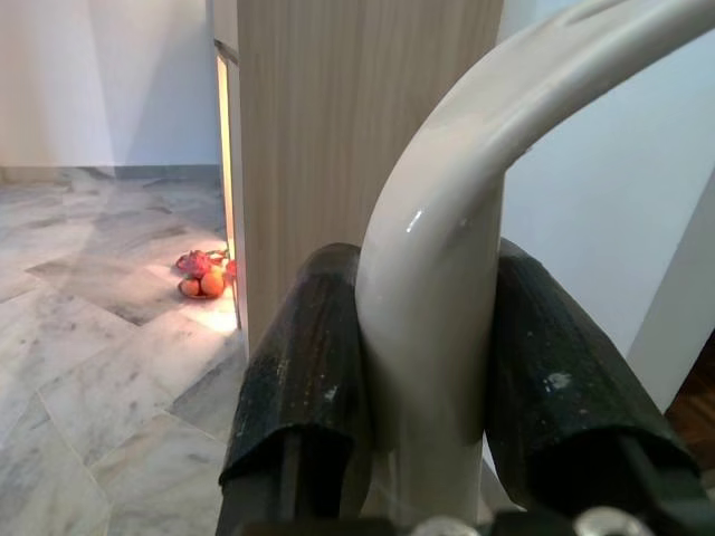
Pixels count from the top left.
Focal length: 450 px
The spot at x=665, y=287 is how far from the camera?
About 22.6 inches.
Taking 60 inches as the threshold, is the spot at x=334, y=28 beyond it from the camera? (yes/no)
No.
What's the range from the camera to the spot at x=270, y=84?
About 31.2 inches.
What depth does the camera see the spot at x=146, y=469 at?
About 39.6 inches.
